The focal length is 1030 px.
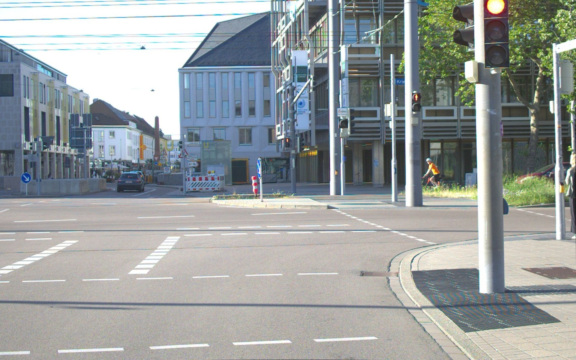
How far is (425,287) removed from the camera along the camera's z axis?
12333 mm

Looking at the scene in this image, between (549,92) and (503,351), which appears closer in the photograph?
(503,351)

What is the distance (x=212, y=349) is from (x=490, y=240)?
12076 mm

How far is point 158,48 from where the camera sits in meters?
37.1

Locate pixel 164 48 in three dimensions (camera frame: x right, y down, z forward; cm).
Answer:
(-438, -460, 3711)

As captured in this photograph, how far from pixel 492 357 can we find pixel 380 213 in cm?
1879

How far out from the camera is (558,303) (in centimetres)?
1062

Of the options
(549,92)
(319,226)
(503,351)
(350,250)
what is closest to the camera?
(503,351)

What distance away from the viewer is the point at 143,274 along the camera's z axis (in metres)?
13.6

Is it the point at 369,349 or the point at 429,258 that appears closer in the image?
the point at 369,349

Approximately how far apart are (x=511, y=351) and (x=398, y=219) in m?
16.4

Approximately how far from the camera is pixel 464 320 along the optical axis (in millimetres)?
9646

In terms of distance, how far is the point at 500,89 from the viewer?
6767cm

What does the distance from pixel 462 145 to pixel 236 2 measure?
43937 millimetres

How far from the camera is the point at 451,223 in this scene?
23.6 meters

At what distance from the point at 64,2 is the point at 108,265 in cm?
2063

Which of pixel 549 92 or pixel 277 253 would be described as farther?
pixel 549 92

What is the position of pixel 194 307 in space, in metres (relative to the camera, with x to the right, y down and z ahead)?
(-0.94, 1.34, 10.58)

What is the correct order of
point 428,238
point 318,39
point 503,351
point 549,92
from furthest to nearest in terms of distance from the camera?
point 318,39, point 549,92, point 428,238, point 503,351

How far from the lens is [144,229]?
2231 centimetres

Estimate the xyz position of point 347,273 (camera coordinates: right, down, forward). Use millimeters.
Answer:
(821, 1279, 13657)

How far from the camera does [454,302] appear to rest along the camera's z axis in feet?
35.9

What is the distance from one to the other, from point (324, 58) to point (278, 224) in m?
44.5
